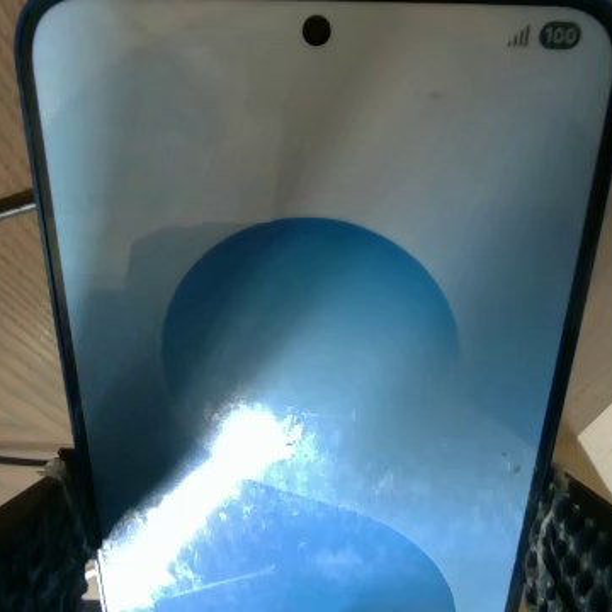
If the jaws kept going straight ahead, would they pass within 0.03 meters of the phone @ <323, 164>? no
